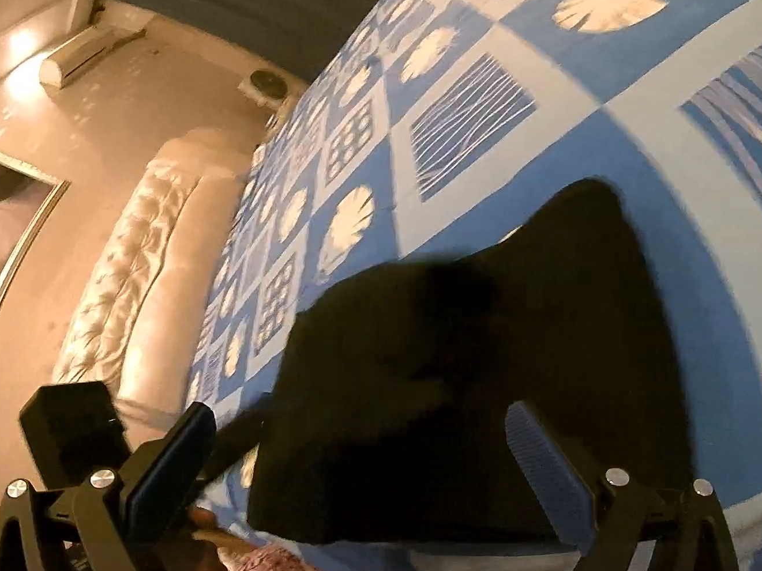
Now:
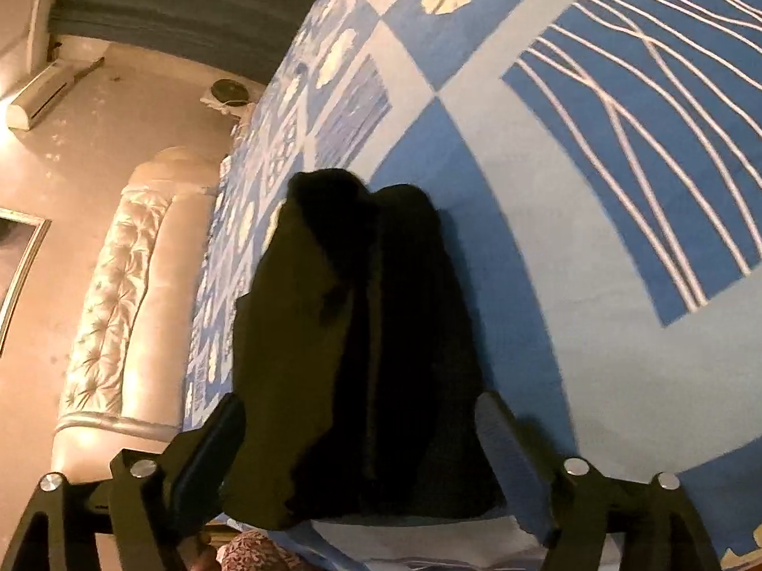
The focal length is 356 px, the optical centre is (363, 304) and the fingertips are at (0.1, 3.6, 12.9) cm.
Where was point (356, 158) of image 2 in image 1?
[487, 153]
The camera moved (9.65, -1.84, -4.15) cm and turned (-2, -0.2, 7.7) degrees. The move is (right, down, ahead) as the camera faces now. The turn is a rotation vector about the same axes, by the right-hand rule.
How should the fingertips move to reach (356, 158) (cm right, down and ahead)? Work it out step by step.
Match in image 1: (487, 153)
Lens distortion: too large to triangulate
Depth by eye: about 31.4 cm
Right of the camera: about -0.6 cm
Down from the camera: about -13.7 cm
Offset = (right, down, depth) - fingertips = (-0.6, -13.7, 31.4) - (0.1, 3.6, 12.9) = (-0.7, -17.3, 18.5) cm
Would the fingertips close on that exact spot? no
